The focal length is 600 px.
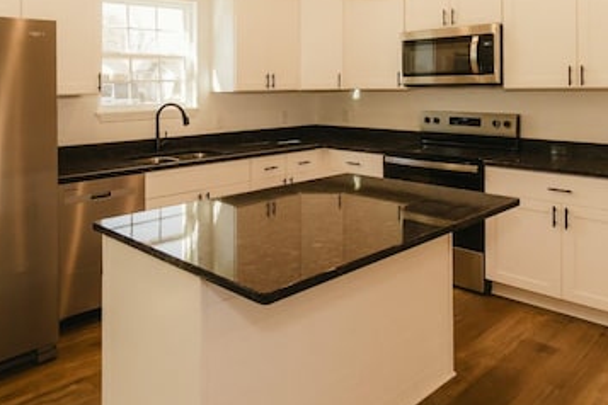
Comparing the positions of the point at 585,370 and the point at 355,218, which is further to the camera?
the point at 585,370

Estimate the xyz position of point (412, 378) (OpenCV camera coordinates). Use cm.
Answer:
(47, 77, 273)

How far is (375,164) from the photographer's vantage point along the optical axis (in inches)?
188

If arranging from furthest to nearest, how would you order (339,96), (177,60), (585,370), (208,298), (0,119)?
(339,96) → (177,60) → (585,370) → (0,119) → (208,298)

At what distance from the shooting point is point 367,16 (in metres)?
4.95

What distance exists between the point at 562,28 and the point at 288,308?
2.94 m

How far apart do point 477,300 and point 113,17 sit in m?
3.23

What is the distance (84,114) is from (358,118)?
256 cm

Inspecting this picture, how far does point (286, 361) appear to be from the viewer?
2.03m

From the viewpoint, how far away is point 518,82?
13.8ft

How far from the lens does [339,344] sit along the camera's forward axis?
2.25m

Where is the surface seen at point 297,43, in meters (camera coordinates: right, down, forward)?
(-0.07, -1.36, 5.15)

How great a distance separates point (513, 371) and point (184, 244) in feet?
6.70

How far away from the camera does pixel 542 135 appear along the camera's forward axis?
4.48 meters

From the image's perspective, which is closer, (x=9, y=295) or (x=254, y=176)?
(x=9, y=295)

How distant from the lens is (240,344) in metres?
1.87

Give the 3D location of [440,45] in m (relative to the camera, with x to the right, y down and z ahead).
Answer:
(0.97, -1.14, 4.47)

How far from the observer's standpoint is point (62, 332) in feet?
11.3

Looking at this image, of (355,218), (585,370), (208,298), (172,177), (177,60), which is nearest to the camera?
(208,298)

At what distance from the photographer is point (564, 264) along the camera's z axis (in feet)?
12.7

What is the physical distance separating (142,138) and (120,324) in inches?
99.1

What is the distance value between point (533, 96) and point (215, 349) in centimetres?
349

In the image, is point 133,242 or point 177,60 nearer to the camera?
point 133,242
